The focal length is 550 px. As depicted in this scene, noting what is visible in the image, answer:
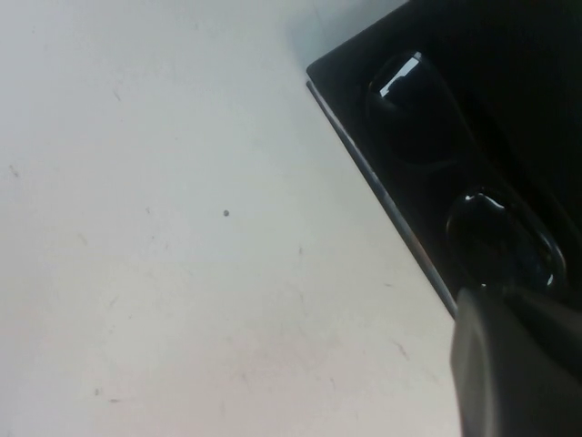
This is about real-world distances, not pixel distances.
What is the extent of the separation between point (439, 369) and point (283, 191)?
0.126 m

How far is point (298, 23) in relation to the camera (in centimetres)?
31.9

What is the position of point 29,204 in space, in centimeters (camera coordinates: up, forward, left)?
(1.6, 33.8, 15.8)

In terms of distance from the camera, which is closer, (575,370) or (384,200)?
(575,370)

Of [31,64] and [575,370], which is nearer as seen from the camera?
[575,370]

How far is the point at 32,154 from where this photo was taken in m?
0.341

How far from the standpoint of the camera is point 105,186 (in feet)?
1.085

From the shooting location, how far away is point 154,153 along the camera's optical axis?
0.327 m

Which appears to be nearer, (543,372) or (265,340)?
(543,372)

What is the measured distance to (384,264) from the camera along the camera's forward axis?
293 mm

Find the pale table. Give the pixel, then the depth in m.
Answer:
(165,237), 0.321 m

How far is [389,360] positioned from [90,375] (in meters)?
0.173

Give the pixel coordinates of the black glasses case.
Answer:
(364, 119)

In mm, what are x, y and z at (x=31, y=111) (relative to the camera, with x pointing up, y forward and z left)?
(73, 343, 159)

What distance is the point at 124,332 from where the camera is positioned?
32.2 cm

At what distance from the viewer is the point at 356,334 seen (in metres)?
0.295

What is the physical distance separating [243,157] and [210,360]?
0.117 m

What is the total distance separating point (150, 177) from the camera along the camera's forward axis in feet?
1.069

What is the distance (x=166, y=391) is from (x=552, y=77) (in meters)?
0.256
